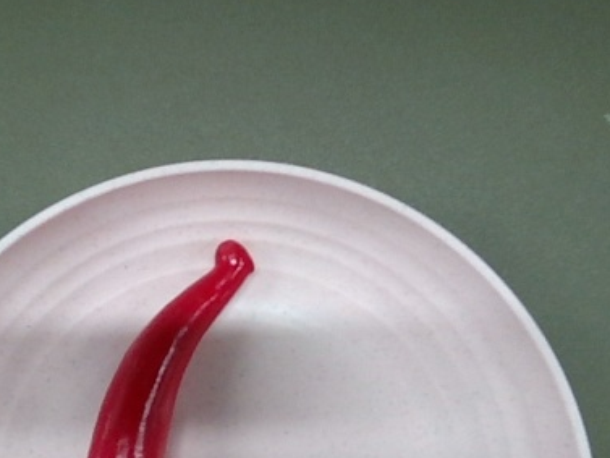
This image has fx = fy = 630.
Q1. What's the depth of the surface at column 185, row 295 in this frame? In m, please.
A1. 0.176 m

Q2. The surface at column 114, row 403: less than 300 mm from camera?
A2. yes

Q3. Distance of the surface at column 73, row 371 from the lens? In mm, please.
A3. 175 mm

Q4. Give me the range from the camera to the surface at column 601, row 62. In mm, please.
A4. 215 mm

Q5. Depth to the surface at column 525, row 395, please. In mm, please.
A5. 177 mm

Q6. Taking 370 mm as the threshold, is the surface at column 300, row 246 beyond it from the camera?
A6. no

